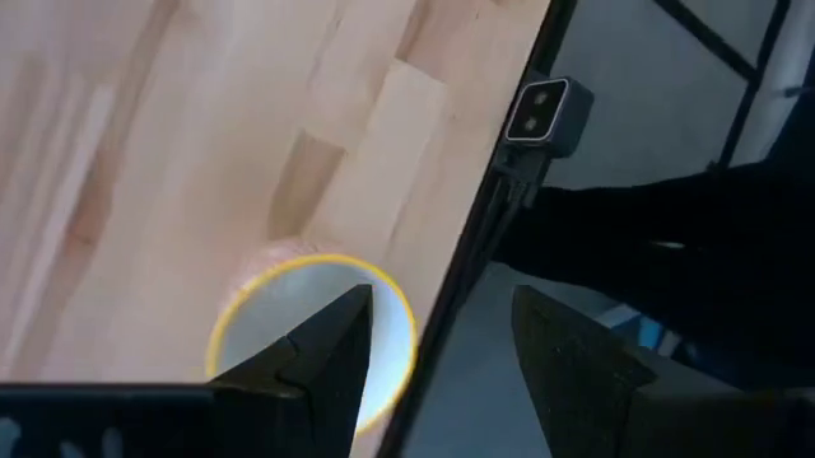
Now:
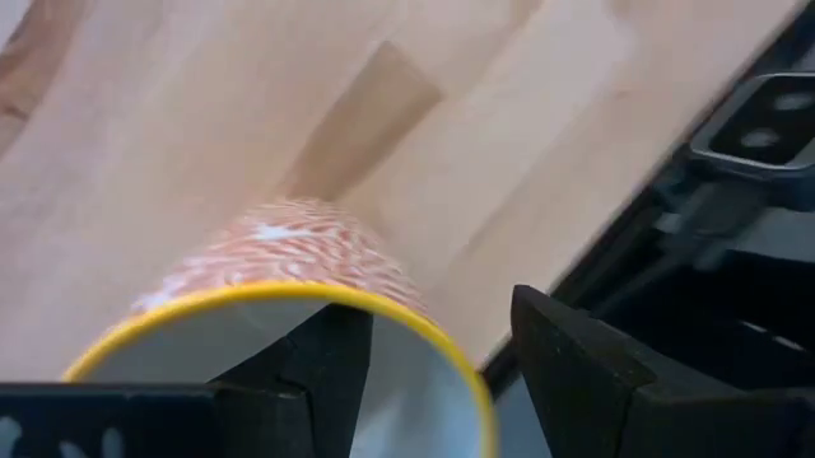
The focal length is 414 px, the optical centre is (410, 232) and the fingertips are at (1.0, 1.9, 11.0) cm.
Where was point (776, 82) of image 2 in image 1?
[530, 89]
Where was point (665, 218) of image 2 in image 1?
[507, 182]
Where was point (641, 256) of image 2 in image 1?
[501, 208]
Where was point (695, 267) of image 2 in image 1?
[526, 205]
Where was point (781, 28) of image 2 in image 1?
[528, 54]
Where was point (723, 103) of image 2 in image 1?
[512, 107]
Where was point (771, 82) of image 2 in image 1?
[527, 89]
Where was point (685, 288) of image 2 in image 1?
[523, 229]
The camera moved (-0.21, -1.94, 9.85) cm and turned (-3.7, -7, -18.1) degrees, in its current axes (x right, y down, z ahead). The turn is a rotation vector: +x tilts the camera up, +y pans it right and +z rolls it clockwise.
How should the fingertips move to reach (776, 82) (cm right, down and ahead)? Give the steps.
Match in image 1: (530, 89)
Lens distortion: small
With the camera's turn undone = (530, 89) rotated by (3.7, 7, 18.1) degrees = (636, 107)
Shift in x = 636 - 776 = -140 px
Pixels from centre = 636 - 410 = 226 px
Depth = (focal length · move right - pixels from centre · move ahead) / shift = (414 · (-0.21) - 226 · 9.85) / (-140) = (-86.94 - 2226.1) / (-140) = -2313.04 / (-140) = 16.5 cm
Right of the camera ≈ 14.8 cm
Down from the camera ≈ -6.1 cm
Offset = (right, down, depth) - fingertips = (14.8, -6.1, 16.5) - (1.0, 1.9, 11.0) = (13.8, -8.0, 5.5) cm
Between the fingers? no
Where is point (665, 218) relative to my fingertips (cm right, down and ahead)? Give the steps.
Match in image 1: (507, 182)
Lens distortion: small
With the camera's turn undone = (507, 182) rotated by (3.7, 7, 18.1) degrees = (578, 195)
Shift in x = 578 - 665 = -87 px
Pixels from centre = 578 - 410 = 168 px
Depth = (focal length · move right - pixels from centre · move ahead) / shift = (414 · (-0.21) - 168 · 9.85) / (-87) = (-86.94 - 1654.8) / (-87) = -1741.74 / (-87) = 20.0 cm
Right of the camera ≈ 12.5 cm
Down from the camera ≈ -0.7 cm
Offset = (right, down, depth) - fingertips = (12.5, -0.7, 20.0) - (1.0, 1.9, 11.0) = (11.5, -2.6, 9.0) cm
Between the fingers? no
